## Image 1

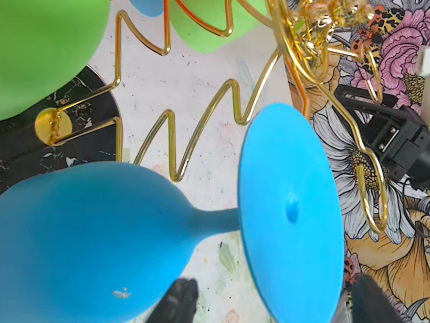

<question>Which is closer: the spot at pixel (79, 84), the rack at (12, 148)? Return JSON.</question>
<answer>{"result": "rack at (12, 148)"}</answer>
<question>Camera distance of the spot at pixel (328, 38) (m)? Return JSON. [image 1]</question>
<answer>{"result_m": 0.192}</answer>
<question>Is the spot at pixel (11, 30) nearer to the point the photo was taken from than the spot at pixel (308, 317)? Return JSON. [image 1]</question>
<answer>{"result": false}</answer>
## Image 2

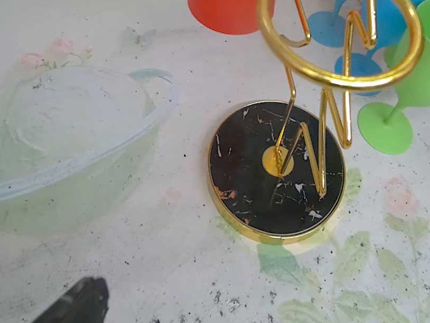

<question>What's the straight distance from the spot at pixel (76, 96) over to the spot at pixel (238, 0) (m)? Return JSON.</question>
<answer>{"result_m": 0.249}</answer>
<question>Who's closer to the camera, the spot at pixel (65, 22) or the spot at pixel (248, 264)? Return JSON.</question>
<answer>{"result": "spot at pixel (248, 264)"}</answer>
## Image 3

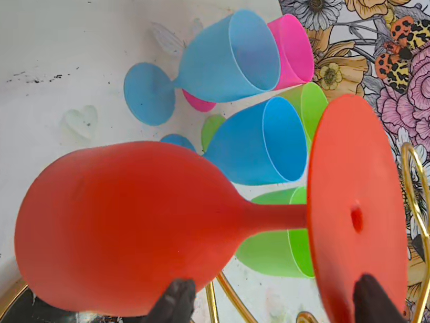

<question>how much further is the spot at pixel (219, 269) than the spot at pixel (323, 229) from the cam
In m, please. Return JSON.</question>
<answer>{"result_m": 0.045}</answer>
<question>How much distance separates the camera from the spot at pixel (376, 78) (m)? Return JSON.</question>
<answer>{"result_m": 0.733}</answer>
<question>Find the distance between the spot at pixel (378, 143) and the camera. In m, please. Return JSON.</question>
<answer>{"result_m": 0.130}</answer>
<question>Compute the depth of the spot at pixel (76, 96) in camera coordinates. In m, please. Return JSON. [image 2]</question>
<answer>{"result_m": 0.445}</answer>
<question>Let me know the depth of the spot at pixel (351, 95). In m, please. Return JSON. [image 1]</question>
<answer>{"result_m": 0.424}</answer>
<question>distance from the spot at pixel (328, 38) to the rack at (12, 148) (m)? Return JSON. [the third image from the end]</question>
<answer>{"result_m": 0.289}</answer>
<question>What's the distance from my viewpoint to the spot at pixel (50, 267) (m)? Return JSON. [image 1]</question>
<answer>{"result_m": 0.174}</answer>
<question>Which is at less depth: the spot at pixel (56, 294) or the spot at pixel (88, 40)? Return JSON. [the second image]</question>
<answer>{"result": "spot at pixel (56, 294)"}</answer>
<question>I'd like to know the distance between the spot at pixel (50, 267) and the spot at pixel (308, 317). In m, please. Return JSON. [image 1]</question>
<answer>{"result_m": 0.112}</answer>
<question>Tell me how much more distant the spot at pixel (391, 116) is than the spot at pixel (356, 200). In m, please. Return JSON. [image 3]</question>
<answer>{"result_m": 0.629}</answer>
